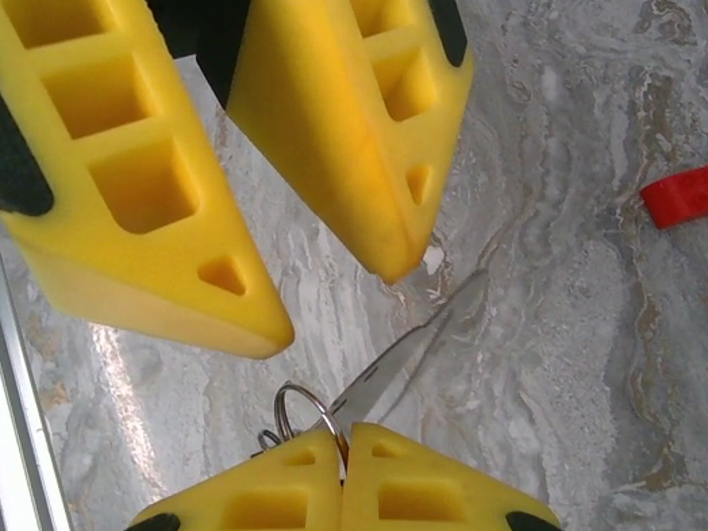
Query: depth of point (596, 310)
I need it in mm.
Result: 370 mm
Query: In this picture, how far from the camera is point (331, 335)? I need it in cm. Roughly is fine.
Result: 37 cm
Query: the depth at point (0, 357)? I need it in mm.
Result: 367 mm
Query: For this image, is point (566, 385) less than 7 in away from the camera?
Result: no
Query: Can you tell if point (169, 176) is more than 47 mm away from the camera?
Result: yes
